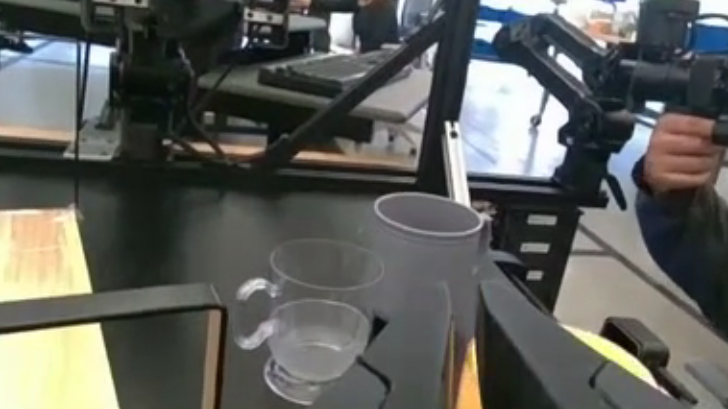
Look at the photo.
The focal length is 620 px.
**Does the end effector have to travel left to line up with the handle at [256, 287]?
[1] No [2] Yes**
2

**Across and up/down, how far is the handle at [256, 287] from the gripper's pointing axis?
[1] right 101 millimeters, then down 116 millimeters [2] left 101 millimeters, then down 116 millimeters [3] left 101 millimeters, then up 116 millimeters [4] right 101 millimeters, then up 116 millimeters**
2

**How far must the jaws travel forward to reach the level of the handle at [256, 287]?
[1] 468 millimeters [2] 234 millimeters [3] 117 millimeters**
2

